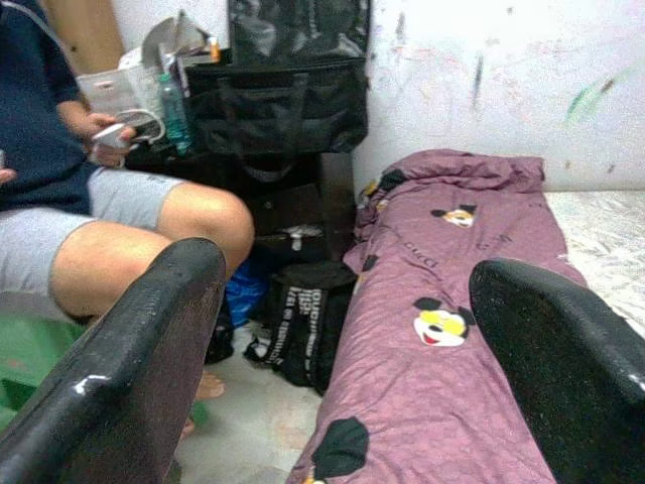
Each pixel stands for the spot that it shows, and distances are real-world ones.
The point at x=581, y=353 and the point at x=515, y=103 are 1342 mm apart.
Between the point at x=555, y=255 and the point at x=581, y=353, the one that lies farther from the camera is the point at x=555, y=255.
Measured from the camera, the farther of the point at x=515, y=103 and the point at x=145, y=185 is the point at x=515, y=103.
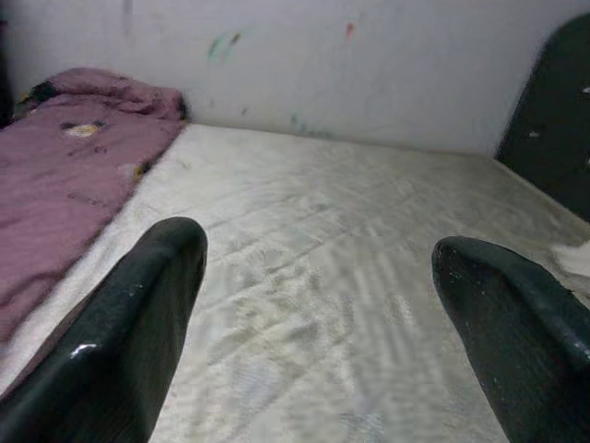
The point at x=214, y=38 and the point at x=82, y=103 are 478 mm apart.
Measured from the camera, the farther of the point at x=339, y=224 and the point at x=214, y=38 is the point at x=214, y=38.
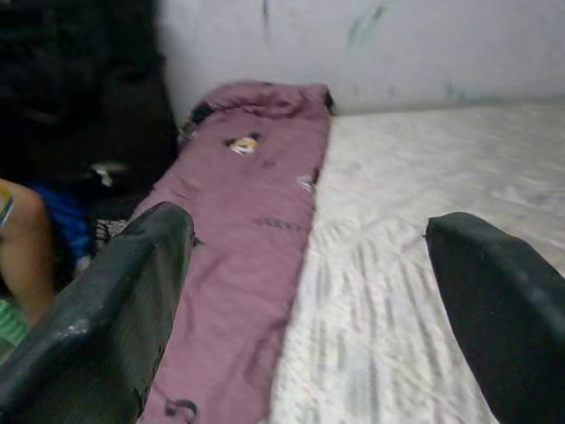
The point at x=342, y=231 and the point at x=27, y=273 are 810 mm apart.
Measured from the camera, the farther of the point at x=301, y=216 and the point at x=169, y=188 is the point at x=169, y=188.
